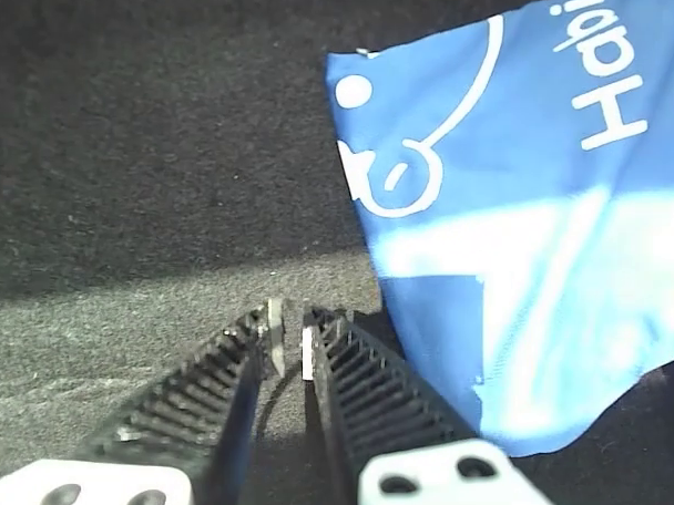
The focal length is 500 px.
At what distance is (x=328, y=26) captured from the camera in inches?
6.95

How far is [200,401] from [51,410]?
14.4cm

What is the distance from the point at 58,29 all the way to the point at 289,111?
85 millimetres

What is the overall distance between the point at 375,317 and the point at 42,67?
153 millimetres

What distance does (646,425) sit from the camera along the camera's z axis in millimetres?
222

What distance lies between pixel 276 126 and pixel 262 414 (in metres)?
0.12

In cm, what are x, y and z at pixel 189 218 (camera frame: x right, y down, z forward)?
(-5.6, -1.3, 19.0)

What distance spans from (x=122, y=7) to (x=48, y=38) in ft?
0.09

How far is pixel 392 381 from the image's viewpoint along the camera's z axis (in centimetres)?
10.2

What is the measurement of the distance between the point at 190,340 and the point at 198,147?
77 mm

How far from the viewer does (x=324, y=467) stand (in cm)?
22.3

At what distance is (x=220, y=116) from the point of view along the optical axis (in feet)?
0.60

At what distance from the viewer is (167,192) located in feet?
0.61

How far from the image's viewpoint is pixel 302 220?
0.20 metres

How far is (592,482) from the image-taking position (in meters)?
0.23

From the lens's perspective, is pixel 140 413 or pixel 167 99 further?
pixel 167 99

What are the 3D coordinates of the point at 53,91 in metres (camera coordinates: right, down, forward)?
(-0.100, -0.057, 0.176)

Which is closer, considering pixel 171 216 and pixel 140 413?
pixel 140 413

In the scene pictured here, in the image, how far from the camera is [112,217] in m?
0.19

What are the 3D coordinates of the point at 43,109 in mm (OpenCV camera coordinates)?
(-104, -51, 177)

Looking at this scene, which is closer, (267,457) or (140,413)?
(140,413)
